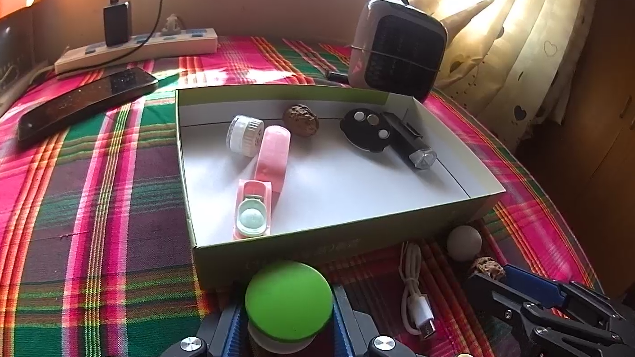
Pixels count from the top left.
Operator: Moving straight at a fixed speed, which of the green lid or the power strip would take the camera more seconds to touch?
[a] the green lid [b] the power strip
Robot: b
Operator: If a pointer moved straight across the picture from left to right, would it pass the green lid before the dark phone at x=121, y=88?
[a] no [b] yes
Robot: a
Operator: If the photo were a map with north at the top, would the green lid be north of the dark phone?
[a] no [b] yes
Robot: a
Operator: Putting the green lid into the spot the dark phone currently occupies means moving it which way in the image, left or right?
[a] left [b] right
Robot: a
Operator: Cutting away the image from the bottom up, is the green lid gone before the dark phone?
[a] no [b] yes
Robot: b
